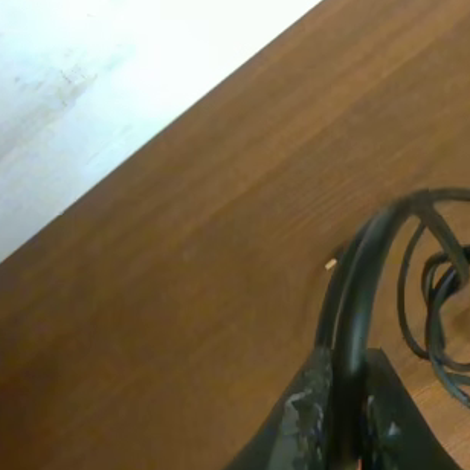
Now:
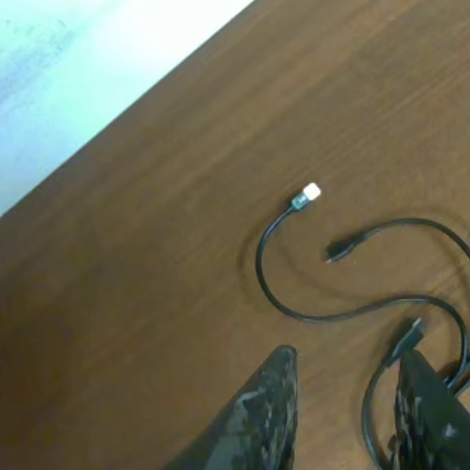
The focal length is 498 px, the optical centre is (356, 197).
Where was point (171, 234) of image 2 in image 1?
[168, 284]
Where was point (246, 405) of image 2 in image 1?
on the gripper
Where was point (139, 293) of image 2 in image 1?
[135, 344]
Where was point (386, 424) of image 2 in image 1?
out of view
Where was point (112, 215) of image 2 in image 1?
[109, 265]
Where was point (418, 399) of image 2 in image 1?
on the gripper
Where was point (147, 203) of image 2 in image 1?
[145, 253]
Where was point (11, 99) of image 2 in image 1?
[14, 152]
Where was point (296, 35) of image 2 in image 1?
[294, 90]
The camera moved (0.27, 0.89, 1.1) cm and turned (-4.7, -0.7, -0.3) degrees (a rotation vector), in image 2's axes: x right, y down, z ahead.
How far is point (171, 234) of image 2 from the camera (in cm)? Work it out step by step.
Match in image 1: (168, 284)
Lens distortion: small
Without the rotation = (168, 284) rotated by (4.7, 0.7, 0.3) degrees = (177, 241)
Shift in y = 241 − 234 = 7 px, too small to triangulate
Depth by eye ≈ 55.8 cm
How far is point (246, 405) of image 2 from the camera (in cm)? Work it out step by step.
Match in image 1: it moves with the camera, so can't triangulate
Depth by eye ≈ 7.0 cm
